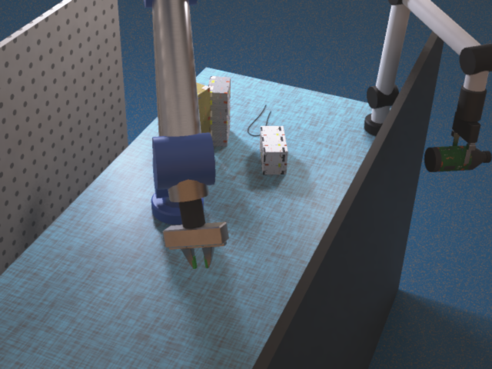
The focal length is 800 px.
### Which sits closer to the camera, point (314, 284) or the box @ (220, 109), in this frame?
point (314, 284)

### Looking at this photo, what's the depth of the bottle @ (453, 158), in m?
approx. 1.94 meters

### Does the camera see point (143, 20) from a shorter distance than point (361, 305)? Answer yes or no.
no

